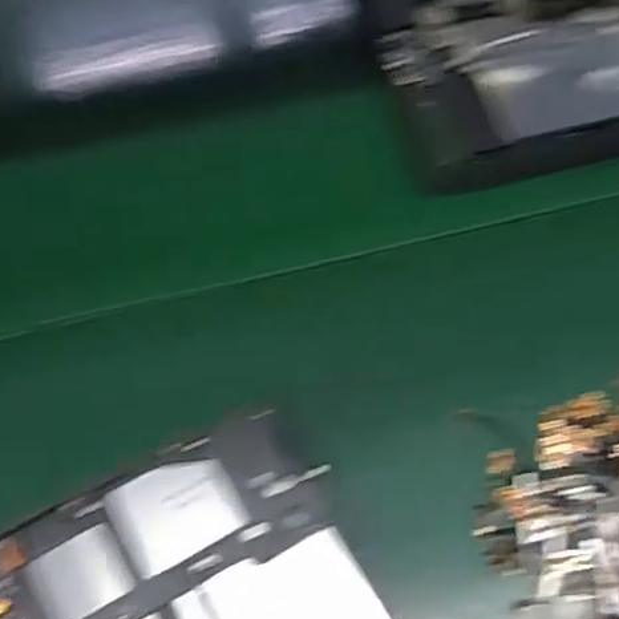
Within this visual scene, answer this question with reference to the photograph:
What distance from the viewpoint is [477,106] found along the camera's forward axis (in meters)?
0.416

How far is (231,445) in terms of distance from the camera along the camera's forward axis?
327 millimetres

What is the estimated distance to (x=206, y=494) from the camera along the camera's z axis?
0.316 meters

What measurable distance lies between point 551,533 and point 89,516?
0.201m

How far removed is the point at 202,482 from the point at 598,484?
178mm

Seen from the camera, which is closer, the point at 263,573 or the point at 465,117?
the point at 263,573

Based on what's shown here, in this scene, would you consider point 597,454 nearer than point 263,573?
No

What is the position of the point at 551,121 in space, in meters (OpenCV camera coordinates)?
(0.130, -0.098, 0.410)

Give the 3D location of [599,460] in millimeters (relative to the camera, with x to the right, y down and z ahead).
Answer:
(137, 71, 339)

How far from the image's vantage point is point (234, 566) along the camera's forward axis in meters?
0.299

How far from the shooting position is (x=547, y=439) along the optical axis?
34.6cm

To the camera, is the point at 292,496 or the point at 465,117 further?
the point at 465,117

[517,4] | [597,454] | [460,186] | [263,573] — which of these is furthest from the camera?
[517,4]

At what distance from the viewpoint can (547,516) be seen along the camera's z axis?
324 millimetres

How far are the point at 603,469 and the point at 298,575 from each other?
0.151 meters

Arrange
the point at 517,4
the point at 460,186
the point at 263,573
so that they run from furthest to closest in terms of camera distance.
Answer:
the point at 517,4
the point at 460,186
the point at 263,573

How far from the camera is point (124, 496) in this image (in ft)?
1.053

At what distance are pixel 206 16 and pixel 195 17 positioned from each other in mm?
17

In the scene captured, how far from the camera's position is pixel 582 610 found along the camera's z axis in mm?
306

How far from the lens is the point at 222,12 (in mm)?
1223

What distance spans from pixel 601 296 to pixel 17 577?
1.647ft

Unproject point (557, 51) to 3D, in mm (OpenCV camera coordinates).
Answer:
(139, -141, 432)

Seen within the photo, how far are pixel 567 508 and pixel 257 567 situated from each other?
14.2 centimetres
